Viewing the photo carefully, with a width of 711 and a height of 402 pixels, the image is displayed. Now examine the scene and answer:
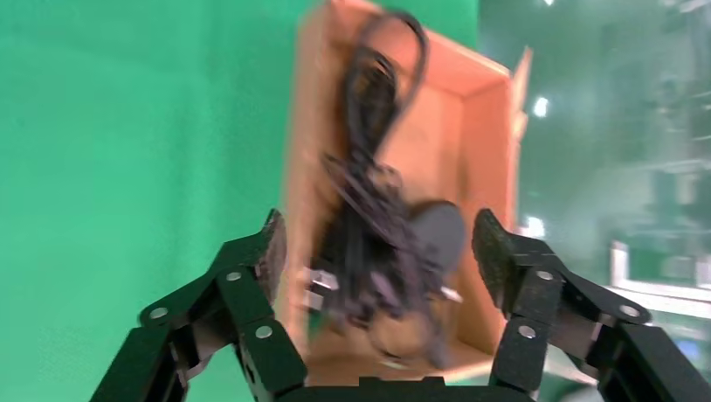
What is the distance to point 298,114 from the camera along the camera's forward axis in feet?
0.841

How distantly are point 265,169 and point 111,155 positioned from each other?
0.087 metres

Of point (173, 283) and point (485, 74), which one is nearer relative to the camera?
point (173, 283)

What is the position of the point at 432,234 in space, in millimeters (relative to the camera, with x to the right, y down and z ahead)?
(61, 27, 303)

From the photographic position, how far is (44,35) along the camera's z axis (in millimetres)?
189

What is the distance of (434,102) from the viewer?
343mm

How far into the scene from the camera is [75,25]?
196 mm

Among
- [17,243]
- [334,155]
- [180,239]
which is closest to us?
[17,243]

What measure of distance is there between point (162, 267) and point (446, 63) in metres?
0.257

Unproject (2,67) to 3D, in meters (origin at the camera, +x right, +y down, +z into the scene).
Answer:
(-0.167, -0.063, 0.179)

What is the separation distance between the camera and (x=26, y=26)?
18.5cm

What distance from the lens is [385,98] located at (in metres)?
0.283

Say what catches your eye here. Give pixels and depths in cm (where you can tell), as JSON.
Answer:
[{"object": "box", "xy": [490, 139], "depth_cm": 34.0}, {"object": "cord", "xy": [371, 96]}, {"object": "black mouse", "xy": [440, 232], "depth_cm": 30.8}]

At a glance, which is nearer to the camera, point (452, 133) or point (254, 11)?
point (254, 11)

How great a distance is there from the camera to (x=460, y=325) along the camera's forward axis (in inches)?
13.56

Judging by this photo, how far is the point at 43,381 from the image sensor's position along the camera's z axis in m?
0.181

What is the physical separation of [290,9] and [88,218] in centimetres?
18.4

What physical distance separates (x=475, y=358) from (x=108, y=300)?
0.277 metres
